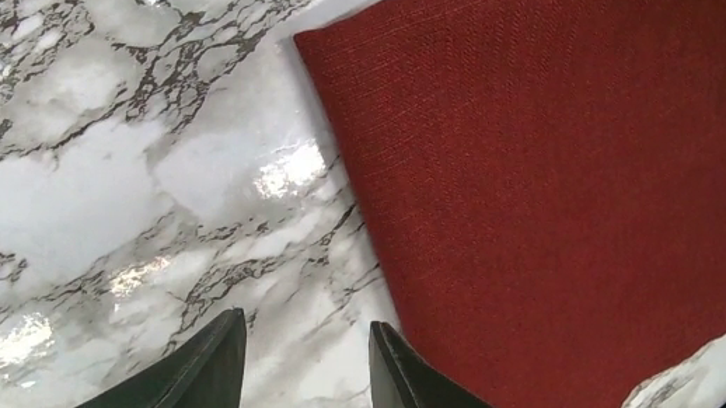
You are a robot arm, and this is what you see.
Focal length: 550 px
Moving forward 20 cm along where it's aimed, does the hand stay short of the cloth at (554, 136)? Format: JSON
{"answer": false}
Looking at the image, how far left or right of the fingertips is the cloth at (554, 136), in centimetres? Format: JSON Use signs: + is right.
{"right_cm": 10.3}
